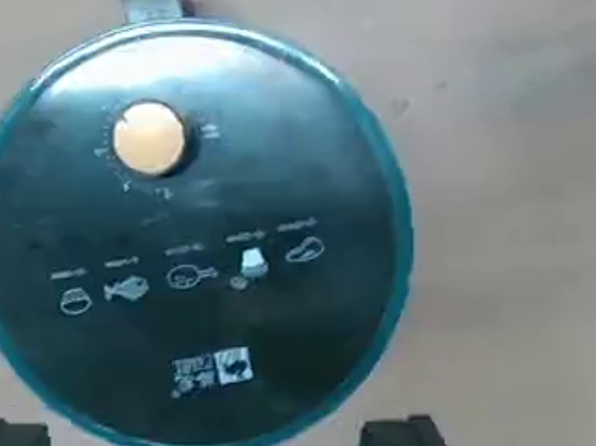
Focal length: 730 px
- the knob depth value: 31.1 cm
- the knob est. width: 3.3 cm
